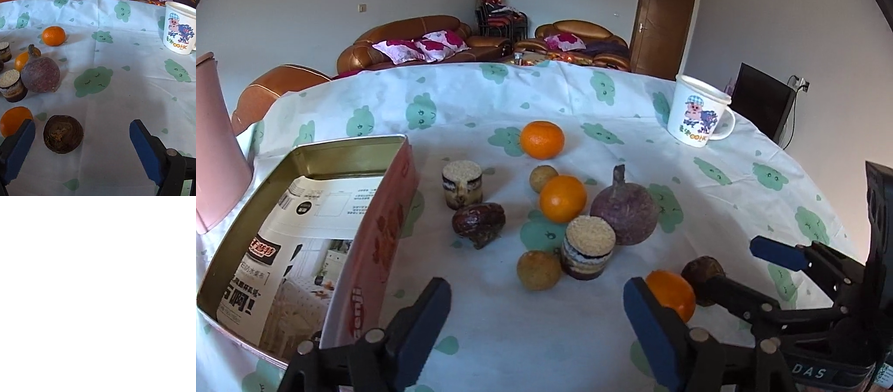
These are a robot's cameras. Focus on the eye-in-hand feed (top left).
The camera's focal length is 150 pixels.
Operator: please estimate depth for the cartoon mug at pixel <183, 28>
Give it in meters. Round it. Number only.
Robot: 0.23
Operator: To pick up the purple fruit at pixel <40, 74>, how wide is it across in meters? Round it. Number only.
Robot: 0.05
Operator: In this image, which is closer: the purple fruit at pixel <40, 74> or the orange at pixel <14, 120>?
Robot: orange
